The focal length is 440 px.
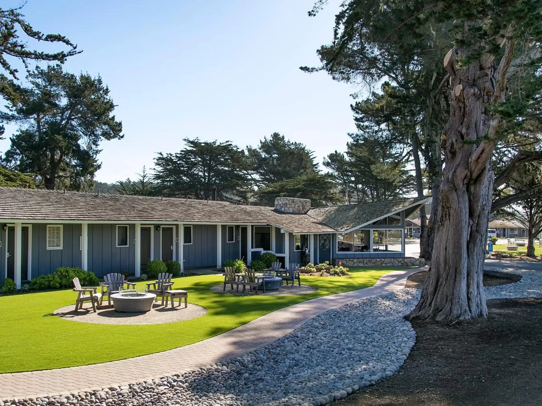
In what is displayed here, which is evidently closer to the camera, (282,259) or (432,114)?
(432,114)

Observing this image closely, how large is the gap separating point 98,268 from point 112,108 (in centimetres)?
2595

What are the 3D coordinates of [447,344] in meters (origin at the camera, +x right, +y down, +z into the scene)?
(3.79, 3.07, 9.80)

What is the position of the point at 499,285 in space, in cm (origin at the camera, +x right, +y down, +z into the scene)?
(1032, 375, 2077)

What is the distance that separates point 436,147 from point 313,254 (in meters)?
9.66

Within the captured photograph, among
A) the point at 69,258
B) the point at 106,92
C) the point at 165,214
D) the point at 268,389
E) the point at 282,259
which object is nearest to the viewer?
the point at 268,389

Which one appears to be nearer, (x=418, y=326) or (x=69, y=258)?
(x=418, y=326)

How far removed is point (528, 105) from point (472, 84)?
422cm

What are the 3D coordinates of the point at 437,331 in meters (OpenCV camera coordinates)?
(3.99, 3.10, 10.89)

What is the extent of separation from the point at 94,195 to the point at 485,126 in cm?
1794

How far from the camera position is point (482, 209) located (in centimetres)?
1193

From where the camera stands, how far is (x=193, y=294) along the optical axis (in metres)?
15.9

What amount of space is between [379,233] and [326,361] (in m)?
34.5

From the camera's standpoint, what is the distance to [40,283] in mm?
16060

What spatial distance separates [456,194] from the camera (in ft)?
38.1

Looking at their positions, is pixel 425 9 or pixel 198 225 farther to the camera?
pixel 198 225

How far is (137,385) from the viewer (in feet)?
22.0

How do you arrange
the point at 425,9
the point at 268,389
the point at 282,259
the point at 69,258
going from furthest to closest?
1. the point at 282,259
2. the point at 69,258
3. the point at 425,9
4. the point at 268,389

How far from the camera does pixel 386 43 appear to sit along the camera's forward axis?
15.0 meters

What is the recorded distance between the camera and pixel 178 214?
2223 centimetres

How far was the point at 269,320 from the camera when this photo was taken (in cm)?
1170

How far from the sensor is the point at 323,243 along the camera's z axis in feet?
97.4

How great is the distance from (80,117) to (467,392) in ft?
132
